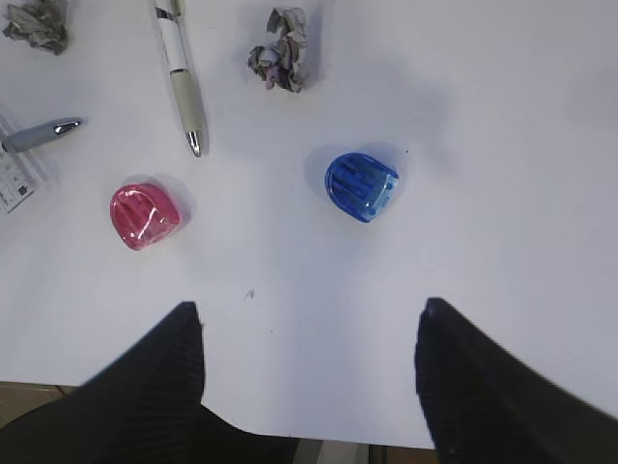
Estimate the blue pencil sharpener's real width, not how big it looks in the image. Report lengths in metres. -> 0.040 m.
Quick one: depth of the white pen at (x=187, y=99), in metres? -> 0.300 m.
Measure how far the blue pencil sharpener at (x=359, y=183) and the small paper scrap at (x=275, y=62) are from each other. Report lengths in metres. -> 0.086 m.
